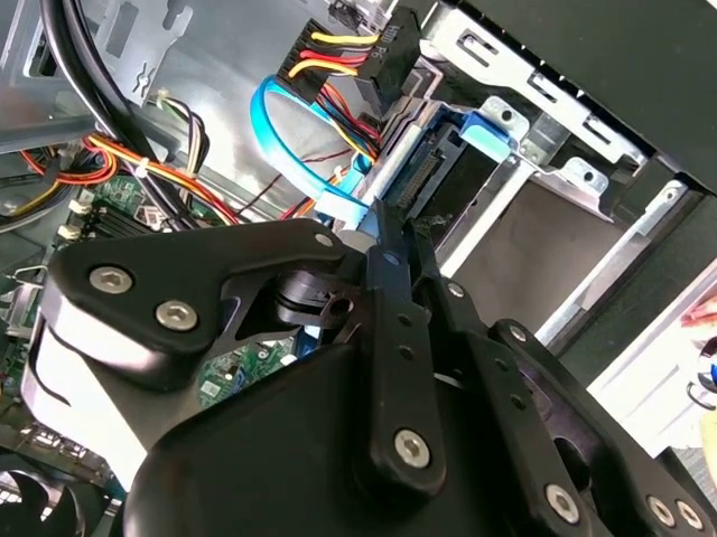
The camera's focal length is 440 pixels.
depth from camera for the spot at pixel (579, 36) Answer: 12.3 centimetres
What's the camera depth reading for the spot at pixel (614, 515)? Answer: 8.1 centimetres
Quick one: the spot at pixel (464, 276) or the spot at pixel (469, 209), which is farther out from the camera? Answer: The spot at pixel (464, 276)
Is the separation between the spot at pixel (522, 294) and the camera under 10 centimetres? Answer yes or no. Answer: No
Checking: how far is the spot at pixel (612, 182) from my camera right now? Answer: 15.1 centimetres
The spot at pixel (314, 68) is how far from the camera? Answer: 14.8 centimetres
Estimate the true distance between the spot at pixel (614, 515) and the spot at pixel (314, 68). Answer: 14.5 centimetres
